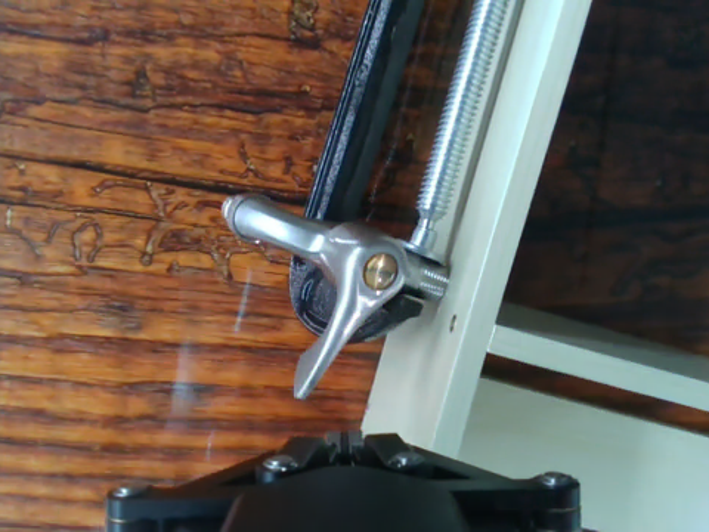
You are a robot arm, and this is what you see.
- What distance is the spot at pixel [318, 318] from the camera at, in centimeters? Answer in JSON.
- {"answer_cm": 37.1}
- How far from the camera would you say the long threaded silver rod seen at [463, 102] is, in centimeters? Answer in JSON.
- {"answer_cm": 30.4}
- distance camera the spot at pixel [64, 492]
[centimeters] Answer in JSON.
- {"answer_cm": 43.5}
